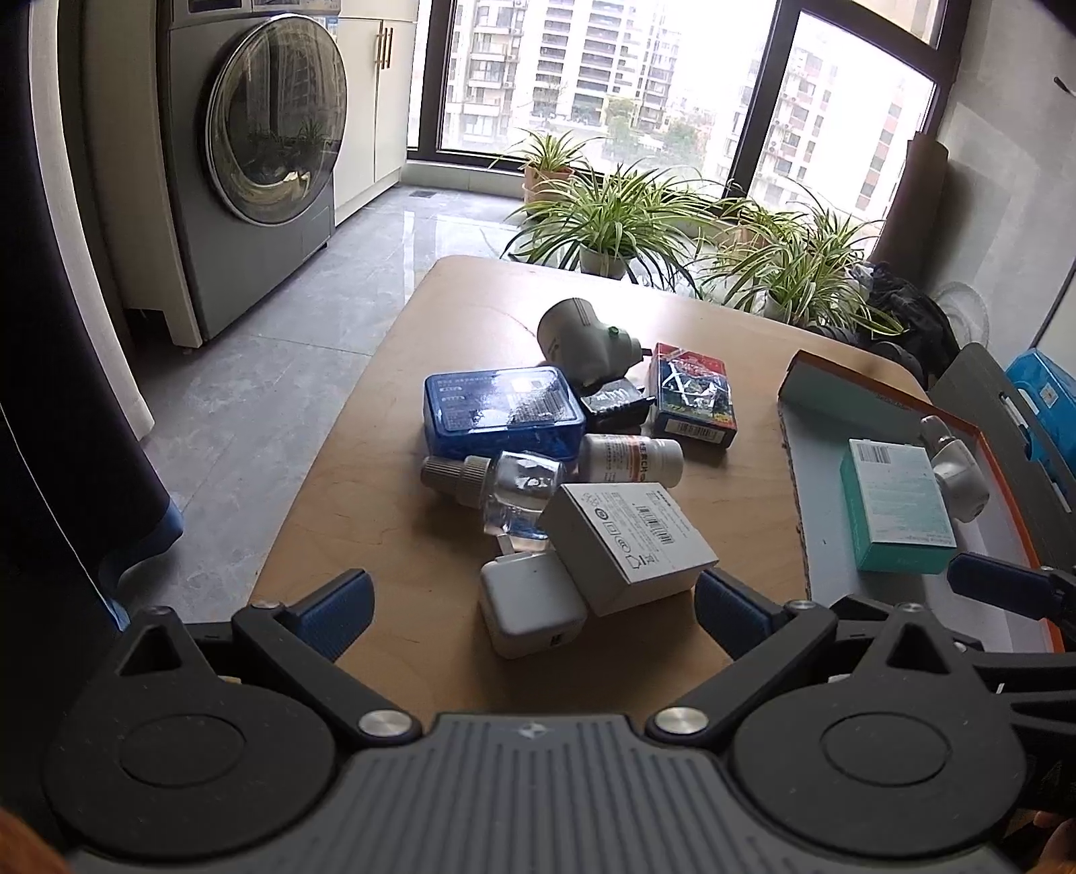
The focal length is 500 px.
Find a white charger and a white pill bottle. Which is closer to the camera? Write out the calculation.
White charger: pixel (532, 609), depth ≈ 20.5 cm
White pill bottle: pixel (629, 458), depth ≈ 27.1 cm
Compare the depths: 20.5 < 27.1
Answer: white charger
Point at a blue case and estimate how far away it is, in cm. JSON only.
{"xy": [502, 411], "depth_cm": 27.9}
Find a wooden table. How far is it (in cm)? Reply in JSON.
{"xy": [438, 310], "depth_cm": 40.6}
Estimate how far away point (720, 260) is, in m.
1.226
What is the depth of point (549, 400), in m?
0.293
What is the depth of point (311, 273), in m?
1.144
